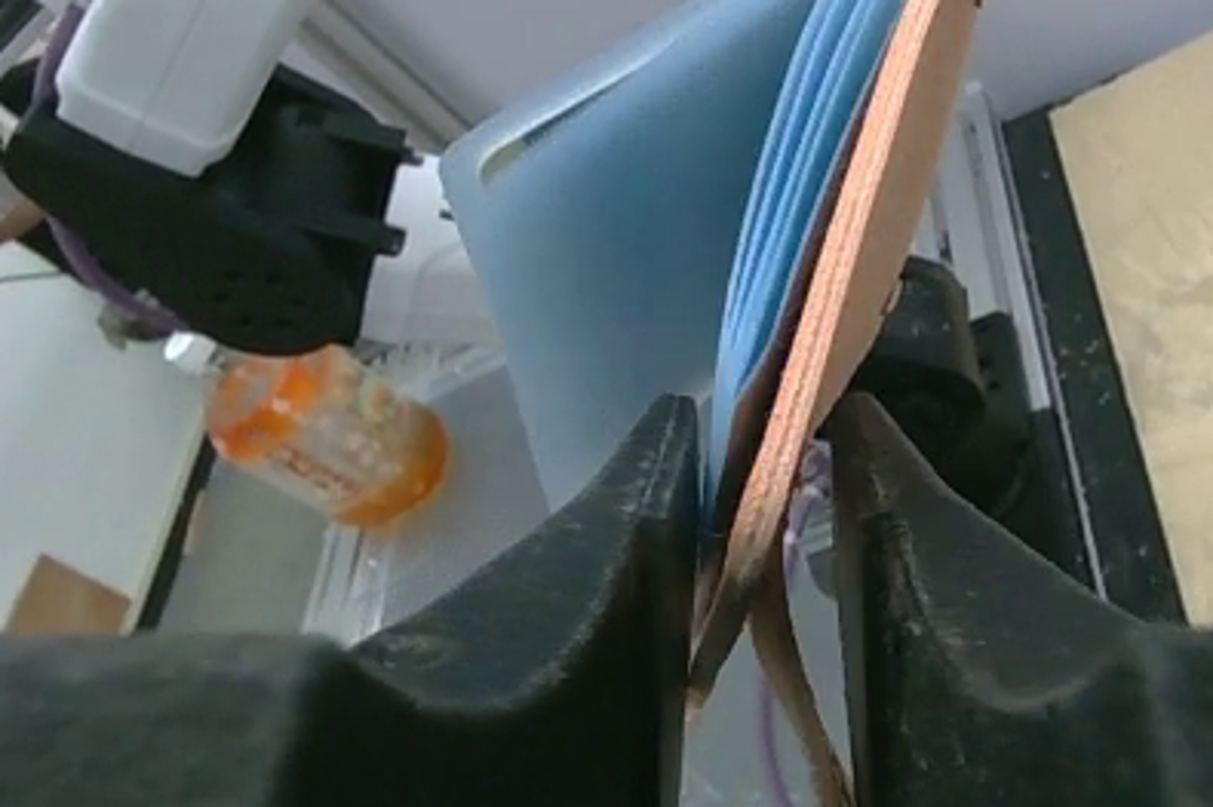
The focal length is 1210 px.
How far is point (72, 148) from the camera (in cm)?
38.2
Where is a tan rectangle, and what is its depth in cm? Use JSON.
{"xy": [59, 602], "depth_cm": 251.7}
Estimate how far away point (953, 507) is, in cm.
10.3
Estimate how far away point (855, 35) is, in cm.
13.2
